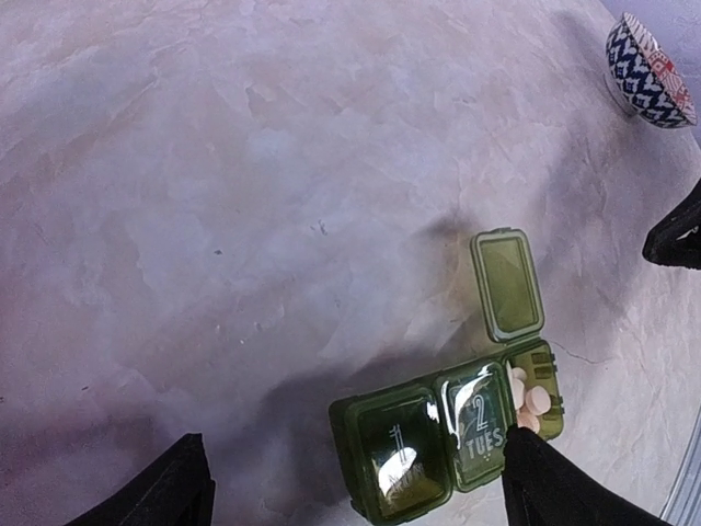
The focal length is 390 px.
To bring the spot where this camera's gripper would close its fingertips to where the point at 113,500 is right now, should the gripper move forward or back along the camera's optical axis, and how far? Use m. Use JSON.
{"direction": "back", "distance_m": 0.037}

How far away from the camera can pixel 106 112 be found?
0.380 ft

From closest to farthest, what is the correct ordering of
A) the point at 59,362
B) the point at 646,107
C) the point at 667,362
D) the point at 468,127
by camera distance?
the point at 59,362, the point at 468,127, the point at 667,362, the point at 646,107

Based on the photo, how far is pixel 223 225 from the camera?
0.123 meters

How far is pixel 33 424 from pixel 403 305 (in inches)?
5.30

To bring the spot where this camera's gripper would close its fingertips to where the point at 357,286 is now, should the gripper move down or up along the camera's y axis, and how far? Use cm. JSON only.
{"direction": "up", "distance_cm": 4.3}

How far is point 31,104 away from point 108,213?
63 mm

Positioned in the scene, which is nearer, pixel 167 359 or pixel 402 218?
pixel 167 359

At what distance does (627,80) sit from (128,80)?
0.334 meters

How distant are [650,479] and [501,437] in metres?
0.183

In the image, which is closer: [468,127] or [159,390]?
[159,390]

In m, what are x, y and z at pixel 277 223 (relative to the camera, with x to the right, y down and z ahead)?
(-0.025, -0.014, 0.130)

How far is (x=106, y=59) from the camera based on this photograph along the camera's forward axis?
120 millimetres

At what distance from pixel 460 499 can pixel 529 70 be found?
25.0 centimetres

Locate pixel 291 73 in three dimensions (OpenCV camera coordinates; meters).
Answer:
(-0.025, -0.079, 0.148)

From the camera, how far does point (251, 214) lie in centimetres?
12.7

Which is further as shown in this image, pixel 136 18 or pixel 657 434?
pixel 657 434

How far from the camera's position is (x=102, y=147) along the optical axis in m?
0.113

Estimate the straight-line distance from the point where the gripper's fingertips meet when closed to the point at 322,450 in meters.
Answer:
0.026

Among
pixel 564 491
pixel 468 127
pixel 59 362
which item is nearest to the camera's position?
pixel 564 491

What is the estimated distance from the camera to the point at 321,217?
0.447 ft

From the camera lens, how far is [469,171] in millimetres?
168

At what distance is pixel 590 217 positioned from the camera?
19.9 cm

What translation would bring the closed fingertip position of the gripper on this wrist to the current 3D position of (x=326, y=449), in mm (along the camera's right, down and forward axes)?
(-9, 10, 22)

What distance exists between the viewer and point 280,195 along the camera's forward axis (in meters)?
0.133

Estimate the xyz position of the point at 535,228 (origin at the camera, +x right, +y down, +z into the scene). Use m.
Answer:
(0.090, -0.017, 0.176)
